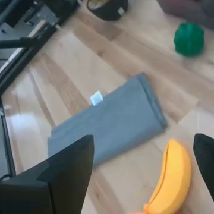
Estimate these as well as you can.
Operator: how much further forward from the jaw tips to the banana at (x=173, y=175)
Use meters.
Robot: In the gripper's forward direction, the gap from the tips to the banana at (x=173, y=175) measures 0.084 m.
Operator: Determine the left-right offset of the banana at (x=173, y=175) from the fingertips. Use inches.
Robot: The lateral move that lines the hand up with the banana at (x=173, y=175) is 1.7 in right.
